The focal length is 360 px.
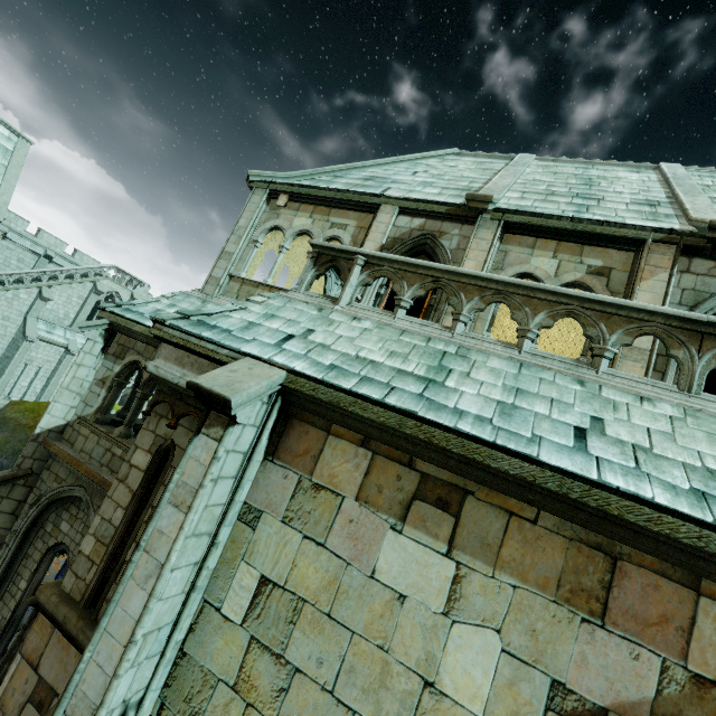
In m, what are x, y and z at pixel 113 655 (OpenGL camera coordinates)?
(-2.66, -3.23, -3.89)

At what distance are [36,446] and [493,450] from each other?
10.8m

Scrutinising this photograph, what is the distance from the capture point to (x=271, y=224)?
35.1 feet

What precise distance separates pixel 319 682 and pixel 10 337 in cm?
3504

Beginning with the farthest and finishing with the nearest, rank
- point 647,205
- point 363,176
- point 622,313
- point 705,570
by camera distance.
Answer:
point 363,176 > point 647,205 > point 622,313 > point 705,570

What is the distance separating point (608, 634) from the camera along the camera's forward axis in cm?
332

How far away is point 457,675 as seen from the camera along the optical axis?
356 centimetres

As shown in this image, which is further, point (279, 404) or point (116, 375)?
point (116, 375)

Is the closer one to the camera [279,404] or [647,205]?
[279,404]

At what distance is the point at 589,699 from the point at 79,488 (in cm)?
1016

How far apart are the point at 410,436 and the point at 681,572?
274cm

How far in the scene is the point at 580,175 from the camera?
11.2m

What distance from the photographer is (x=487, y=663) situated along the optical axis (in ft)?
11.5

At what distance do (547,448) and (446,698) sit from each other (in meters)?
2.66

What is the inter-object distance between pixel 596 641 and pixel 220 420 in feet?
14.6

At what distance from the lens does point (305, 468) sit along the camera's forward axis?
4672 millimetres

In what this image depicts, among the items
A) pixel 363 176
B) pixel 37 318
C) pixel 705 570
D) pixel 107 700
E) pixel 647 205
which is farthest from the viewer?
pixel 37 318

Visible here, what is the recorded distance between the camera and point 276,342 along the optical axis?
17.5 feet

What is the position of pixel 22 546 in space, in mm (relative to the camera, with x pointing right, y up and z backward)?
(-8160, -4591, -8719)

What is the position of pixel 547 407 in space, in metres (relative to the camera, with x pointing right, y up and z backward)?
(2.27, -0.59, -4.28)

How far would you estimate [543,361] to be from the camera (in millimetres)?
4965

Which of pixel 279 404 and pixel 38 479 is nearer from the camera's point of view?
pixel 279 404

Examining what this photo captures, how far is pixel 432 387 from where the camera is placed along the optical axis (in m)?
4.54
